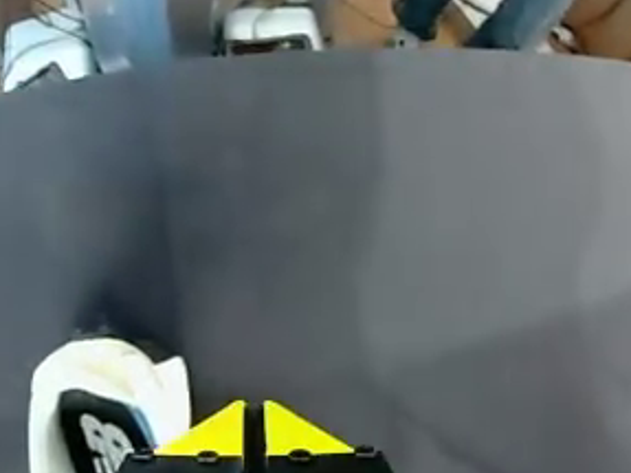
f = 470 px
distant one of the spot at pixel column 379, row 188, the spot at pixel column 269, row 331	the spot at pixel column 379, row 188
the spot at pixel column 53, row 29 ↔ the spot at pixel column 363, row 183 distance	91.1 cm
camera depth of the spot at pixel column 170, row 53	74.6 cm
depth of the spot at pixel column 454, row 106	43.3 cm
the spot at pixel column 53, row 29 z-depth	87.4 cm
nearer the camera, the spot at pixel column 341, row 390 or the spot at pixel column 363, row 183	the spot at pixel column 341, row 390
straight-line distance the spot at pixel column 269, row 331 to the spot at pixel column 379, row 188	14.9 cm
